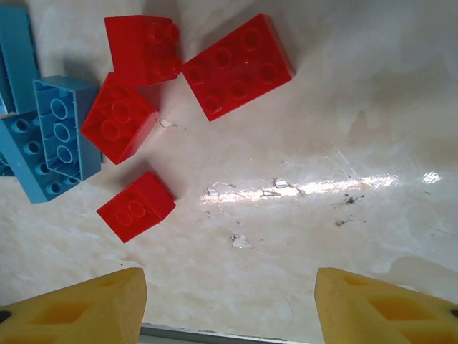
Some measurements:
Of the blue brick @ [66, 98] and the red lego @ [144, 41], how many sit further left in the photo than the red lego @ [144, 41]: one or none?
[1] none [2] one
[2]
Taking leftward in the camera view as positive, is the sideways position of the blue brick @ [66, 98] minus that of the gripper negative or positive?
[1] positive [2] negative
[1]
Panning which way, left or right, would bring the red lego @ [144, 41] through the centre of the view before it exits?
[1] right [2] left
[2]
